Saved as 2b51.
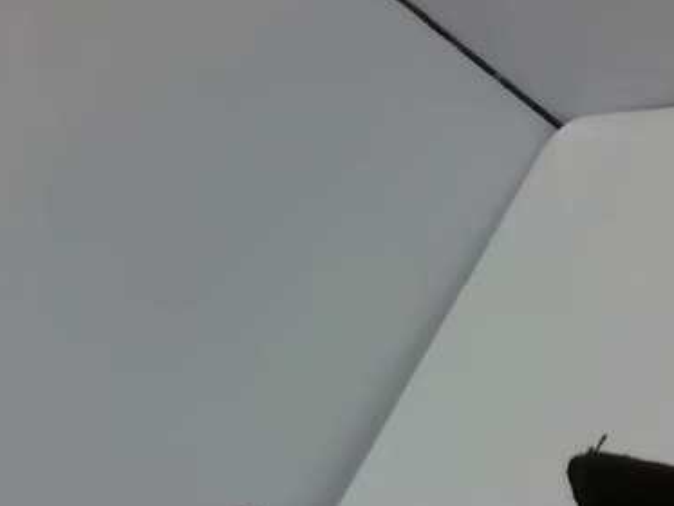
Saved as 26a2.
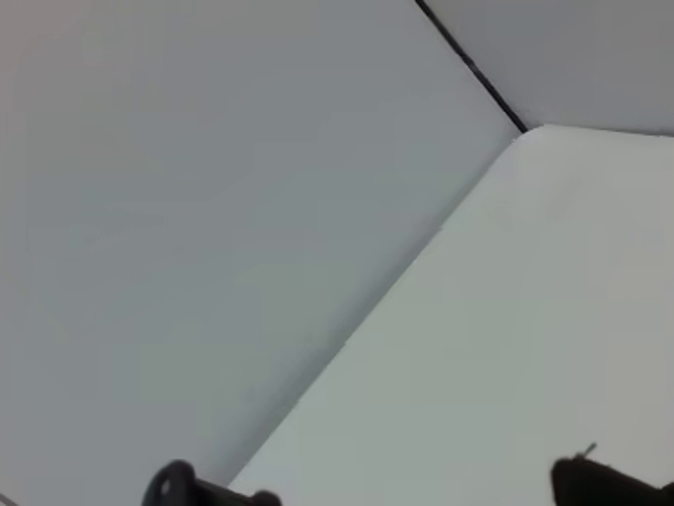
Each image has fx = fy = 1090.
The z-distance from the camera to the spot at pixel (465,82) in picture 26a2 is 0.730 meters.
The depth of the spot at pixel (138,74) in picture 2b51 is 0.618 meters.
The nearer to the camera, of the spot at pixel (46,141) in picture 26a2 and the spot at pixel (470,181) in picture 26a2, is the spot at pixel (46,141) in picture 26a2.
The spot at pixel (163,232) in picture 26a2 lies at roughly 0.649 meters from the camera.
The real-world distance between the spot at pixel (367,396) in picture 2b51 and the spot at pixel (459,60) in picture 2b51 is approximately 0.225 meters.
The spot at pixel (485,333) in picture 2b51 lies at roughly 0.702 meters from the camera.
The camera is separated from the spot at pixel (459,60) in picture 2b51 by 0.712 meters.
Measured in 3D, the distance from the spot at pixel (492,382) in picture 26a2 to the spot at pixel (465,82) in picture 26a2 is 0.222 meters.
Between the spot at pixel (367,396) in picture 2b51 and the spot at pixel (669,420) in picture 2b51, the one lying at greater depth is the spot at pixel (367,396) in picture 2b51.
